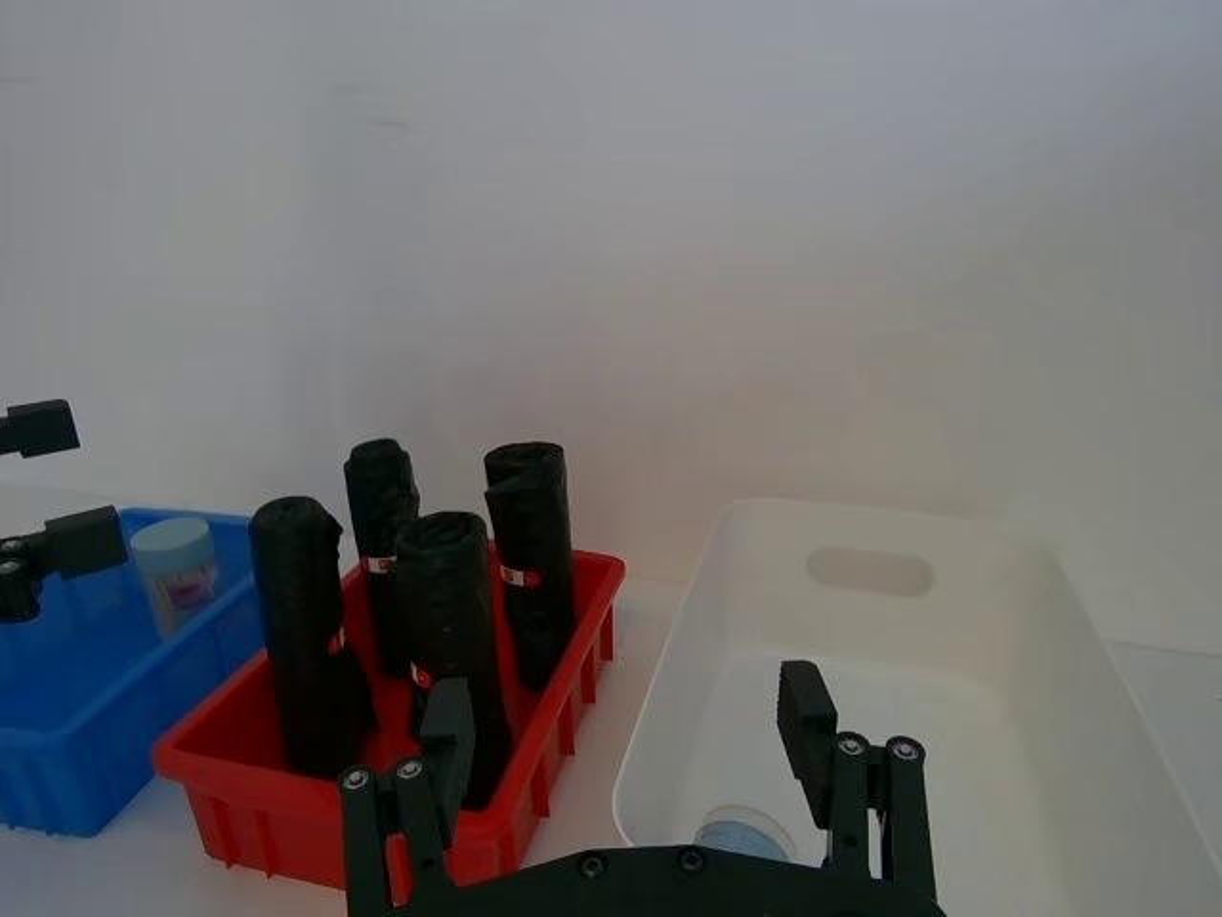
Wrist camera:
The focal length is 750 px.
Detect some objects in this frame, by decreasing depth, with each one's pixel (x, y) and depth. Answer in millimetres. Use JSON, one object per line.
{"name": "clear jar", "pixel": [174, 558], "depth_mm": 509}
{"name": "blue plastic bin", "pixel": [88, 684], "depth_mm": 500}
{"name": "black plastic bag roll", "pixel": [382, 493], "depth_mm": 445}
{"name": "black plastic bag roll", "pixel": [526, 497], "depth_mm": 423}
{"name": "black plastic bag roll", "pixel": [323, 703], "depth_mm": 394}
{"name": "white plastic bin", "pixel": [1049, 791], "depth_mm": 372}
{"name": "red plastic bin", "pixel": [249, 810], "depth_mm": 343}
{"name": "black plastic bag roll", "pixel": [443, 574], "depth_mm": 340}

